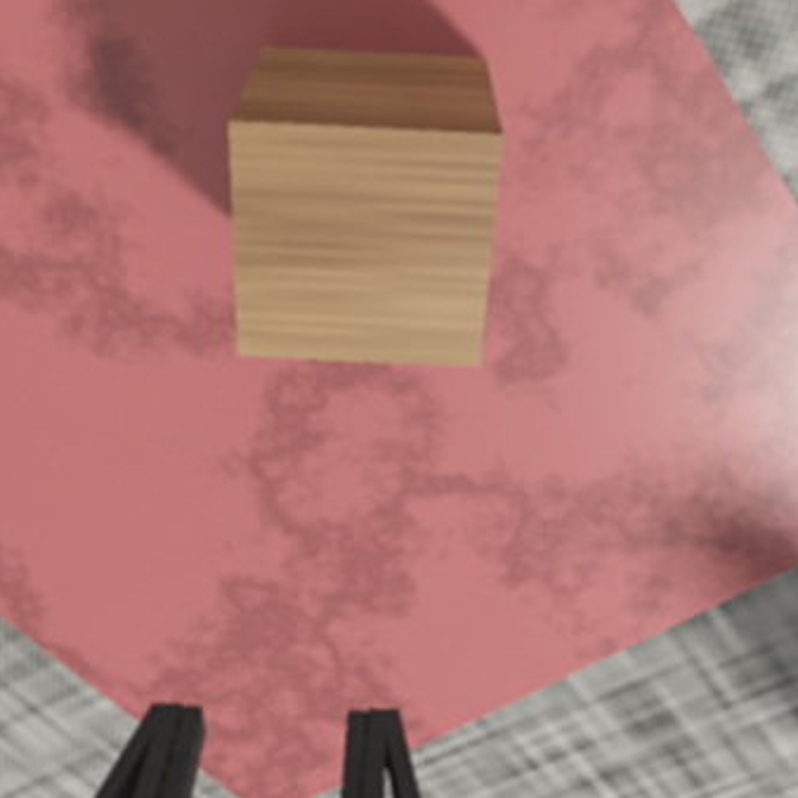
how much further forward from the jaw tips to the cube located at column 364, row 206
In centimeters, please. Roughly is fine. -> 7 cm.
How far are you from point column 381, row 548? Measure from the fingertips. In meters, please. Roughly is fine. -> 0.13 m.
